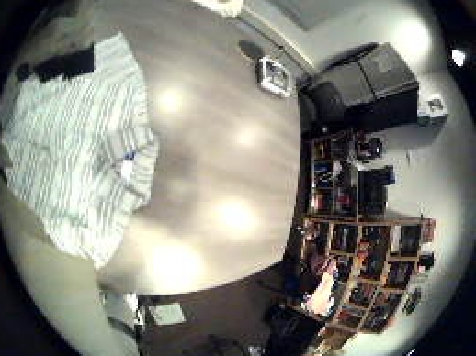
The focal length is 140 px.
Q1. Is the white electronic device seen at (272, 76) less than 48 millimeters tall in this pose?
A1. no

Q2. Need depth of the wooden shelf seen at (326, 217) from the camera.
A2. ~1610 millimeters

